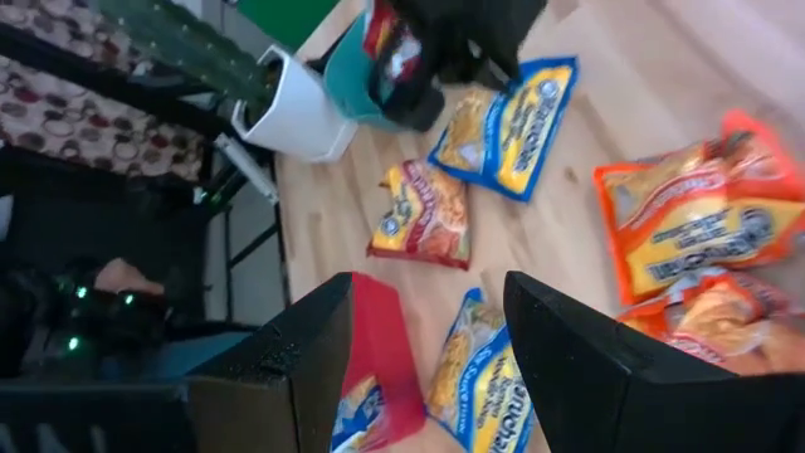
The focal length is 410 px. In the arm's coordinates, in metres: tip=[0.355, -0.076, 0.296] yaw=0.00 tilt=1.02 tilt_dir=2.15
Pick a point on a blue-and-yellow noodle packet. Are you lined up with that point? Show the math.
Blue-and-yellow noodle packet: pixel (491, 151)
Where the gripper would land, going straight down: (671, 371)
Offset right in the image ≈ -0.101 m
Offset up in the image ≈ 0.218 m
Image right, in the arm's axes = (cos(yaw), sin(yaw)) = (cos(0.00), sin(0.00)) = (1.000, 0.000)
Image up, in the arm's axes = (-sin(yaw), cos(yaw)) = (0.000, 1.000)
Move = offset right × image right + offset up × image up = -0.101 × (1.000, 0.000) + 0.218 × (0.000, 1.000) = (-0.101, 0.218) m
Target = tip + move = (0.355, -0.076) + (-0.101, 0.218) = (0.254, 0.142) m
Distance to move = √((-0.101)² + 0.218²) = 0.240 m
Lined up (within 0.02 m)? 0.240 ≥ 0.02, so no
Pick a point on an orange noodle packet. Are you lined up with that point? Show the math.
Orange noodle packet: pixel (423, 230)
Where the gripper would land, going straight down: (671, 371)
Offset right in the image ≈ -0.192 m
Offset up in the image ≈ 0.156 m
Image right, in the arm's axes = (cos(yaw), sin(yaw)) = (cos(0.00), sin(0.00)) = (1.000, 0.000)
Image up, in the arm's axes = (-sin(yaw), cos(yaw)) = (0.000, 1.000)
Move = offset right × image right + offset up × image up = -0.192 × (1.000, 0.000) + 0.156 × (0.000, 1.000) = (-0.192, 0.156) m
Target = tip + move = (0.355, -0.076) + (-0.192, 0.156) = (0.163, 0.080) m
Distance to move = √((-0.192)² + 0.156²) = 0.247 m
Lined up (within 0.02 m)? 0.247 ≥ 0.02, so no
